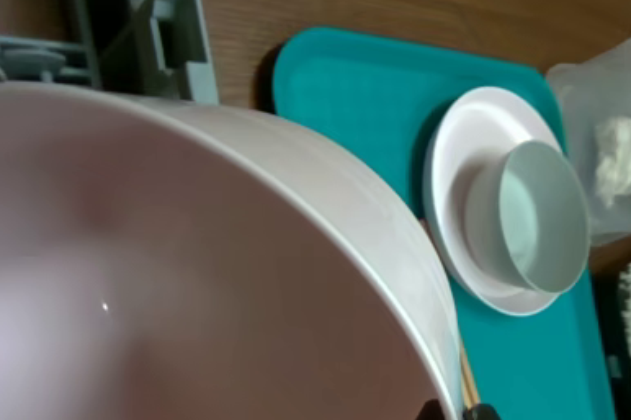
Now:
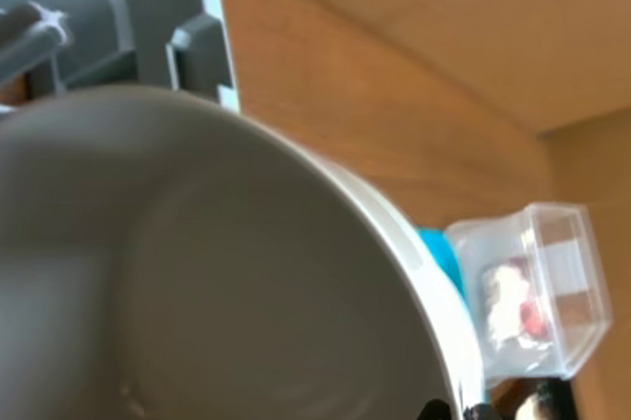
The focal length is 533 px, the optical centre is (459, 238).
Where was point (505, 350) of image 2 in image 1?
[618, 208]
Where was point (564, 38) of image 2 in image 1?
out of view
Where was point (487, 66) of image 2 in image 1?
out of view
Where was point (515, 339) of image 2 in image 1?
out of view
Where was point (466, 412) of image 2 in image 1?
on the gripper
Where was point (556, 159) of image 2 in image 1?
out of view
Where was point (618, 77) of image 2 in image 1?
out of view
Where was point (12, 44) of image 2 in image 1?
out of view
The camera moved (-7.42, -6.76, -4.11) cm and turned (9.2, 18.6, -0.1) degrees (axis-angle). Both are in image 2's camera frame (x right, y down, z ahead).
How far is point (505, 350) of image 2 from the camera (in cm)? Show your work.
Match in image 1: (618, 208)
Lens distortion: small
With the camera's turn undone = (618, 208) rotated by (-9.2, -18.6, 0.1) degrees = (440, 294)
Shift in x = 440 - 505 = -65 px
Pixels from centre = 440 - 459 = -19 px
Depth = (focal length * move right - pixels from centre * move ahead) / shift = (533 * (-7.42) - (-19) * (-4.11)) / (-65) = (-3954.86 - 78.09) / (-65) = -4032.95 / (-65) = 62.0 cm
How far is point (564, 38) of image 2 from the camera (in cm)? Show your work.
Match in image 1: out of view, so can't triangulate
Estimated depth ≈ 66.9 cm
